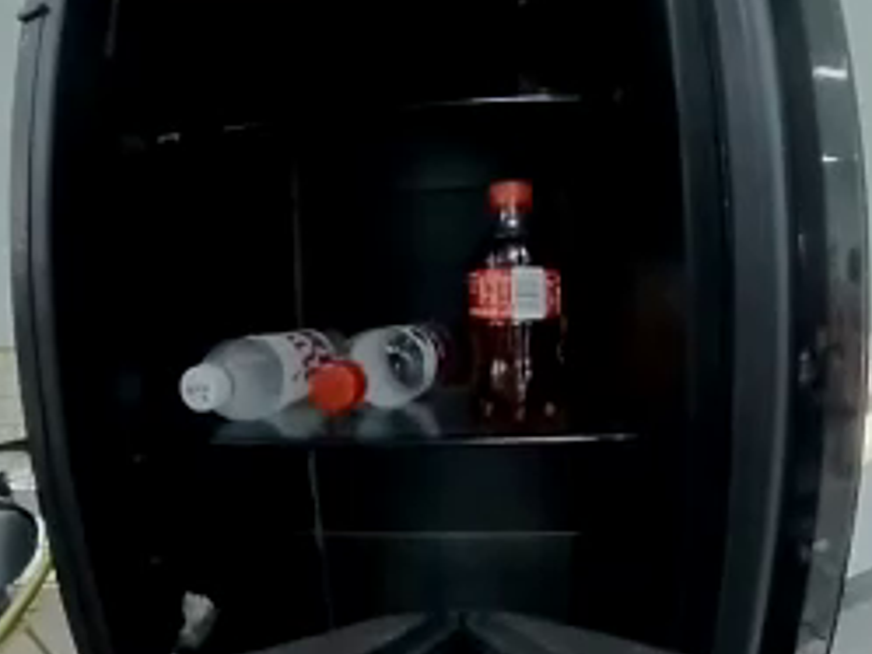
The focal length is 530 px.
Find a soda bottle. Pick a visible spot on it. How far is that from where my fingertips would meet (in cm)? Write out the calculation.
Where the fingertips would meet: at (435, 603), depth ≈ 10.7 cm
Soda bottle: at (513, 292), depth ≈ 33.8 cm
Forward = object depth − fingertip depth = 33.8 − 10.7 = 23.1 cm
Right of the fingertips ≈ 3.6 cm
Down from the fingertips ≈ -9.4 cm
Total distance = √(forward² + right² + down²) = √(23.1² + 3.6² + (-9.4)²) = 25.2 cm
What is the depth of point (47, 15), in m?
0.230
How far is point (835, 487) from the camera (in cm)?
16.5
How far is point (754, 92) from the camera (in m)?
0.153
